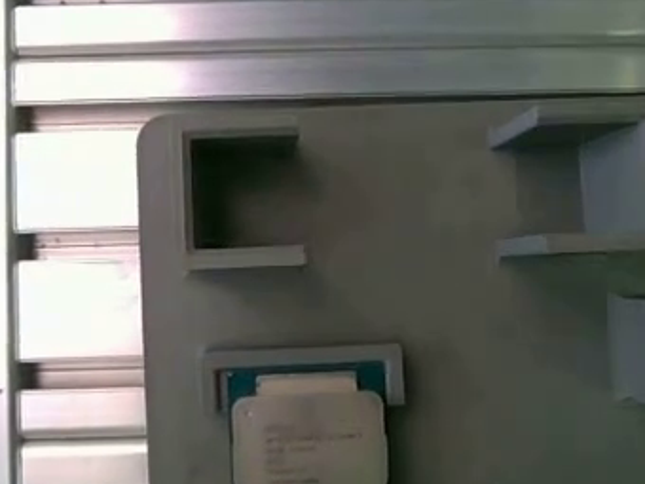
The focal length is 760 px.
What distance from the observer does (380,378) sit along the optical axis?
216 millimetres

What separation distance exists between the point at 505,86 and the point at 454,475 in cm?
12.1

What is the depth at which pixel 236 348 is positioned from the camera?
0.23 meters

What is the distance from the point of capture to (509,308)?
0.764ft

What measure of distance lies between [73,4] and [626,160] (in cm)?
17.1

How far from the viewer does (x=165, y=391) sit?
22.3 centimetres

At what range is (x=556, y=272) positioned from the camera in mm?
235

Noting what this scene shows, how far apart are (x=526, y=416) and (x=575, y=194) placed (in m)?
0.07

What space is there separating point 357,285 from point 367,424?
0.04m

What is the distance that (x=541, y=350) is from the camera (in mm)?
233

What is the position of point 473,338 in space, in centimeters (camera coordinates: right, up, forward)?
(4.5, -2.9, 23.2)

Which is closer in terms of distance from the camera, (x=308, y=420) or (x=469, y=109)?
(x=308, y=420)

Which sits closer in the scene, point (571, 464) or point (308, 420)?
point (308, 420)

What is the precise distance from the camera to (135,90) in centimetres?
23.2

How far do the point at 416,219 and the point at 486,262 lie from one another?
25 millimetres

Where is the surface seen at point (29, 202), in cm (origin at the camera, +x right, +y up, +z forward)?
(-9.1, 1.2, 22.8)

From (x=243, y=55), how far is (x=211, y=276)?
0.229 ft

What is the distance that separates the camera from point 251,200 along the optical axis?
0.23 m

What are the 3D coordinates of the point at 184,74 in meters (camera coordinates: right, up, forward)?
(-0.043, 0.052, 0.233)

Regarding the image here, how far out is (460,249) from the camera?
0.761 feet
